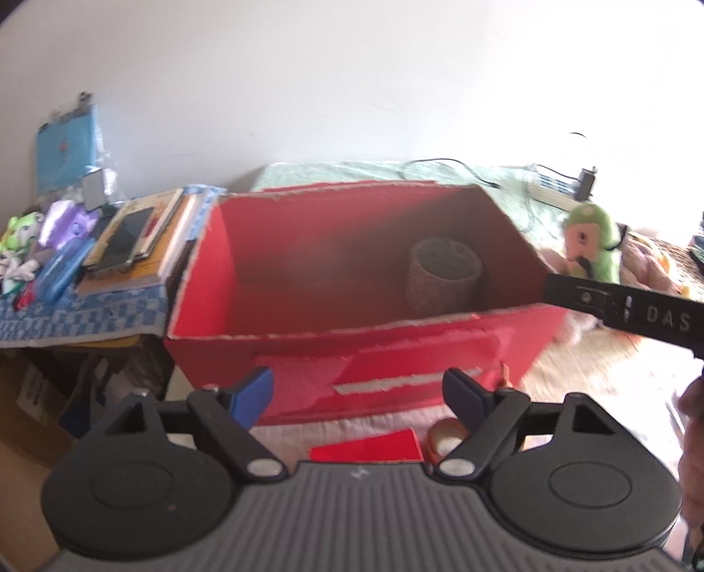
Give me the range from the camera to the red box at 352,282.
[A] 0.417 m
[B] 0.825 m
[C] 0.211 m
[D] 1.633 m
A
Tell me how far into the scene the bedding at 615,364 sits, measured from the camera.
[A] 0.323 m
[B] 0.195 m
A
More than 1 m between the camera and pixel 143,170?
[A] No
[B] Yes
A
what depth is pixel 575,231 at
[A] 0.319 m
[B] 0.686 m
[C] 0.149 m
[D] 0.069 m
A
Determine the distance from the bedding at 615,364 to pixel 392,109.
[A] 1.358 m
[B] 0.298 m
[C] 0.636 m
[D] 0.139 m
C
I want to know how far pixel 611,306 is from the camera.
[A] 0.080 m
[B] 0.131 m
B
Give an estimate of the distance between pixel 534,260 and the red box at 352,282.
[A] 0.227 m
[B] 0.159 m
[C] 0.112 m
A
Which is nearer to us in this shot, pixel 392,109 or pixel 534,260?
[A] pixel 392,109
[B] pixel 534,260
B
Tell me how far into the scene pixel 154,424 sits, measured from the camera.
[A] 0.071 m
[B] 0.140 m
A
